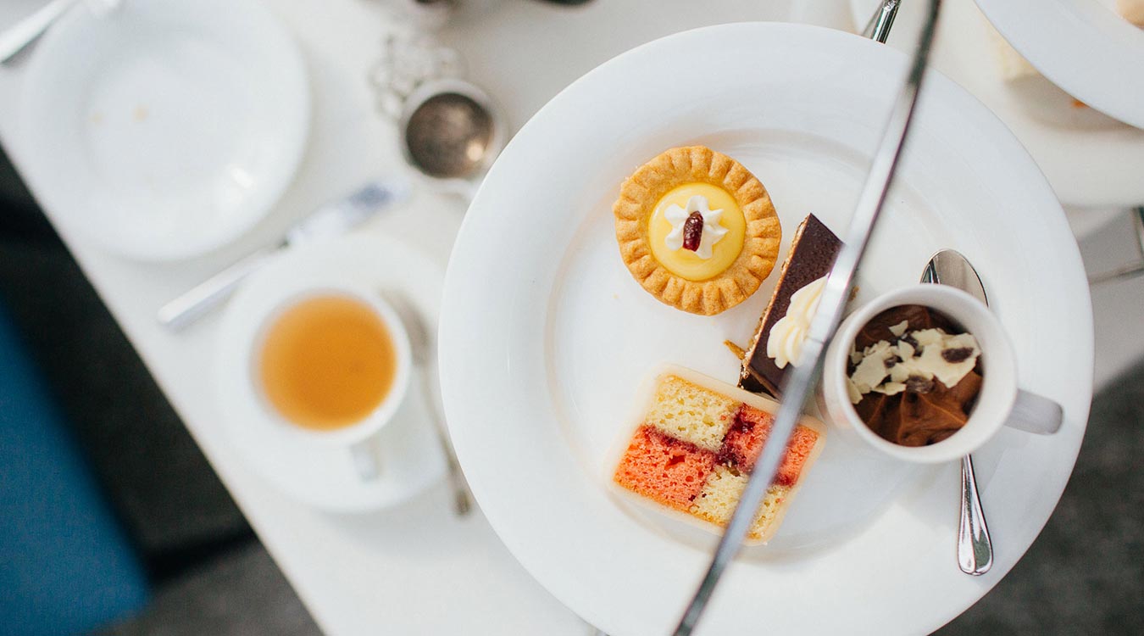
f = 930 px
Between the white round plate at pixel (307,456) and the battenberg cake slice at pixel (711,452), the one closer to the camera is the battenberg cake slice.
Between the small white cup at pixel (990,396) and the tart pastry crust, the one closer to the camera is the small white cup.
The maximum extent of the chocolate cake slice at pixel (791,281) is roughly 73 mm.
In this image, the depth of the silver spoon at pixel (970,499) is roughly 363 mm.
